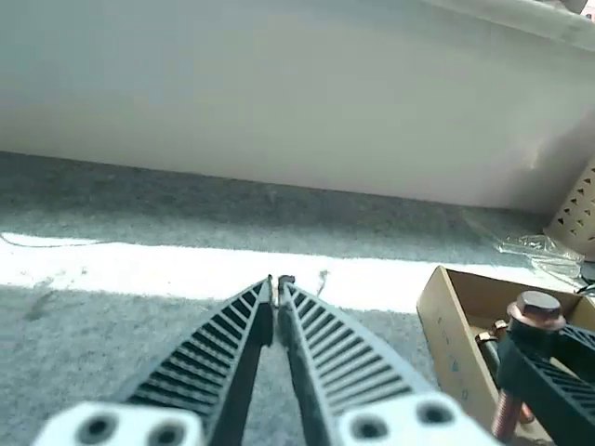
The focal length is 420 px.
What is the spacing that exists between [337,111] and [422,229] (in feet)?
0.579

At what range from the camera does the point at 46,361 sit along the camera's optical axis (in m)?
0.259

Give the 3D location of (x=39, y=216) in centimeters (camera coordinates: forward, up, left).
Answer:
(36.6, 0.5, 22.4)

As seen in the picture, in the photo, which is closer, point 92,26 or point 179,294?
point 179,294

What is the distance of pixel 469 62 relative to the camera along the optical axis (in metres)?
0.481

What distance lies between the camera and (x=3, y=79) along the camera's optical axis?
39.9 cm

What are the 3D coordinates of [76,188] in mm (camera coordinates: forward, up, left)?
(415, 34, 217)

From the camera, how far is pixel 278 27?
1.380 feet

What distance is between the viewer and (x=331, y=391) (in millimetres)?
85

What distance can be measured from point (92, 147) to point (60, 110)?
47mm

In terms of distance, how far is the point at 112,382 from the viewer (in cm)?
25.8

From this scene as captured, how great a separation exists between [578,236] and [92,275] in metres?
0.566

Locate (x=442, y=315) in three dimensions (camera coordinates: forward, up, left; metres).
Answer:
(0.339, -0.075, -0.117)

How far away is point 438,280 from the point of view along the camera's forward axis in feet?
1.177

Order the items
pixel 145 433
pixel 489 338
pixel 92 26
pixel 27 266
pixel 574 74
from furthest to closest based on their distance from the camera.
pixel 574 74, pixel 92 26, pixel 489 338, pixel 27 266, pixel 145 433

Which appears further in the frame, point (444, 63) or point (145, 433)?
point (444, 63)

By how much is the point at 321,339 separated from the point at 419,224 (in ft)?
1.480

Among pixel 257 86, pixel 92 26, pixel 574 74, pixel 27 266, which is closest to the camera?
pixel 27 266

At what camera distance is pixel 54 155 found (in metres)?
0.449

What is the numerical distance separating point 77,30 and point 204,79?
12.1 centimetres

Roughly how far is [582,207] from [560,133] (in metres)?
0.105

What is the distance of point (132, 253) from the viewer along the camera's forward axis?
35.7cm

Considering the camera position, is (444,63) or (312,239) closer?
(312,239)
